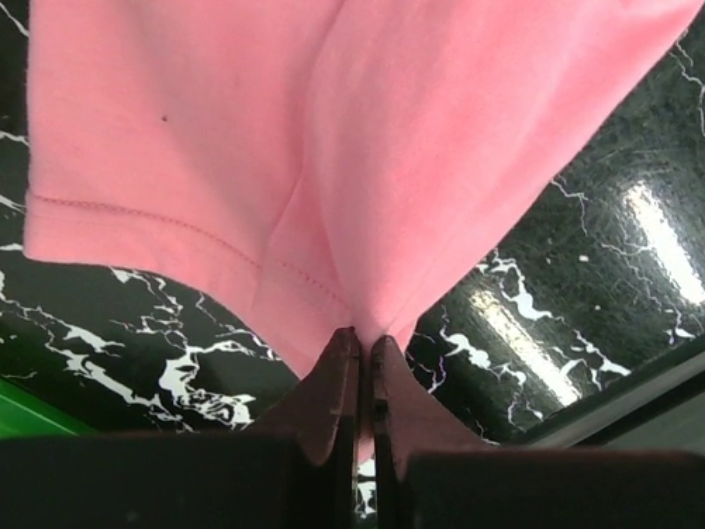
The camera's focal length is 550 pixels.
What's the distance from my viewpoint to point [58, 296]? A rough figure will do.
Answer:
approx. 212 mm
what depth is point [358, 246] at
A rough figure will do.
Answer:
approx. 146 mm
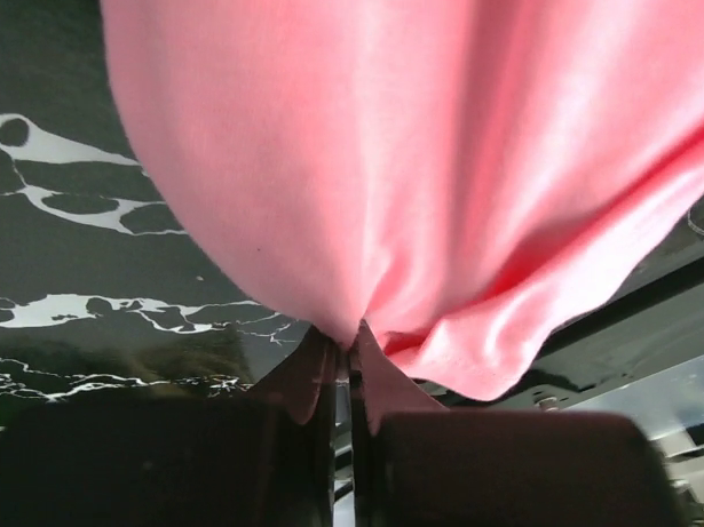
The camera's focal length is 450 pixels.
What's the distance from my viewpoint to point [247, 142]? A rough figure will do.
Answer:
approx. 90 mm
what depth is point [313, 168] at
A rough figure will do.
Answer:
approx. 98 mm
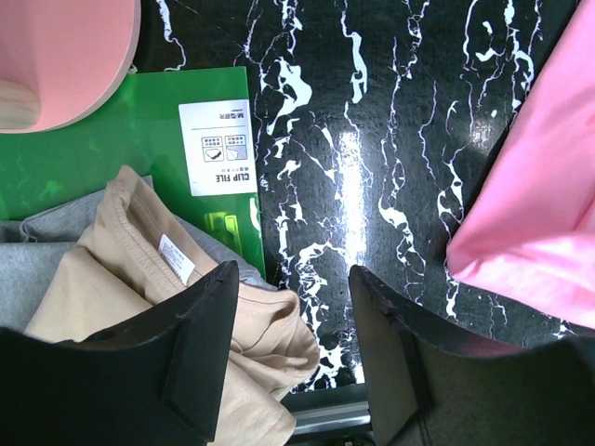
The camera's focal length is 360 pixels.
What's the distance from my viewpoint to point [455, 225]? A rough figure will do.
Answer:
approx. 335 mm
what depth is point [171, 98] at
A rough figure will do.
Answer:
approx. 269 mm
